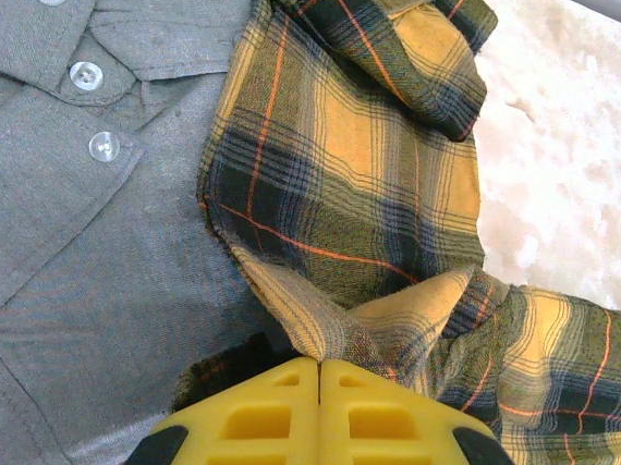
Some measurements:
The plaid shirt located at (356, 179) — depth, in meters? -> approximately 0.214 meters
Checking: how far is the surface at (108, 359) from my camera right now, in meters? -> approximately 0.157 meters
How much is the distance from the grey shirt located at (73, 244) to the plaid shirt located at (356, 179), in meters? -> approximately 0.128 meters
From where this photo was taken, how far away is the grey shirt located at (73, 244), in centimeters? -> approximately 15.8 centimeters
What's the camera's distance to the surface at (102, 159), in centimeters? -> approximately 16.4 centimeters
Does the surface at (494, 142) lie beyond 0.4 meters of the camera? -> no
